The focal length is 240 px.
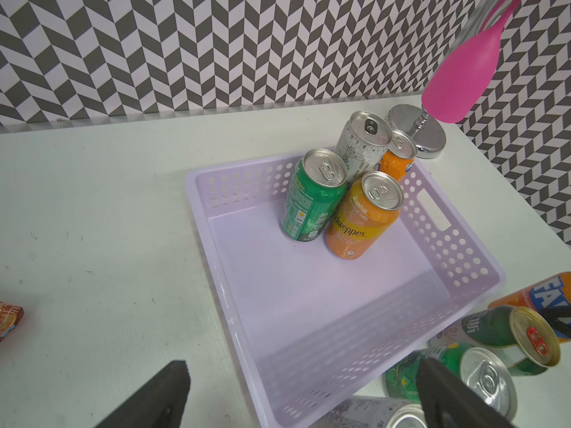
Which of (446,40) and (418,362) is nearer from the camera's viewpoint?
(418,362)

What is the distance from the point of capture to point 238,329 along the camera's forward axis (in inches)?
7.93

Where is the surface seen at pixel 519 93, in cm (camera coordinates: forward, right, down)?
(57.9, 56.3, -27.2)

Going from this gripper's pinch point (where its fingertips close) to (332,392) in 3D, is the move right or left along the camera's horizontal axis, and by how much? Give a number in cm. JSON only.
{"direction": "right", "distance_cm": 4.0}

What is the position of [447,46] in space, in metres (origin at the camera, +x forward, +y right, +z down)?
(0.650, 0.429, -0.413)

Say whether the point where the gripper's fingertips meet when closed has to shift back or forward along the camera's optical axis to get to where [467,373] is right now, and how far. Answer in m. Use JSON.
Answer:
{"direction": "forward", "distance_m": 0.102}

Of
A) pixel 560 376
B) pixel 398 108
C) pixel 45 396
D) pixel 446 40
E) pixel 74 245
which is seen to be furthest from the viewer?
pixel 446 40

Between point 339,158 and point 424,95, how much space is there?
0.260 meters

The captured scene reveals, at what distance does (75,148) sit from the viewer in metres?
0.359

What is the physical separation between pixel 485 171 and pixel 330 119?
39.2cm

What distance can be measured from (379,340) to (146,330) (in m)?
0.282

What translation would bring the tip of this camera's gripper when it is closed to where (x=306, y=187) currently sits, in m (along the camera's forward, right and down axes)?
(0.181, 0.023, -0.083)

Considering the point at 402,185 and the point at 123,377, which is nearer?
the point at 123,377

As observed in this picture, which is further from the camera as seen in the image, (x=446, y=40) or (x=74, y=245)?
(x=446, y=40)

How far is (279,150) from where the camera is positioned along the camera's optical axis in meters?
0.452

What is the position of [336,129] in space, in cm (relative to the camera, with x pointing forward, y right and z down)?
(53.1, 11.4, -17.0)

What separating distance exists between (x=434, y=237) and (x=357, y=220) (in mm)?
177

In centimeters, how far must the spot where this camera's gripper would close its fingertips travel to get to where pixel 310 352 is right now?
21.4

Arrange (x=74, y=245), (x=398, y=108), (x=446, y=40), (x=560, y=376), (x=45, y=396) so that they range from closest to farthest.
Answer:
(x=45, y=396) < (x=74, y=245) < (x=560, y=376) < (x=398, y=108) < (x=446, y=40)

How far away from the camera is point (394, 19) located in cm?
52.4

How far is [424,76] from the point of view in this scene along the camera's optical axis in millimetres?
695

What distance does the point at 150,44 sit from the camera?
0.366 meters

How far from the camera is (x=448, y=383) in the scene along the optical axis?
7.1cm

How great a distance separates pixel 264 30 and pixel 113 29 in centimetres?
21.8

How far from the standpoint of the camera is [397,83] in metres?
0.667

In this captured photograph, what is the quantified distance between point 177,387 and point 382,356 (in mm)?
226

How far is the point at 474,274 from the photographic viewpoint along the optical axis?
1.076ft
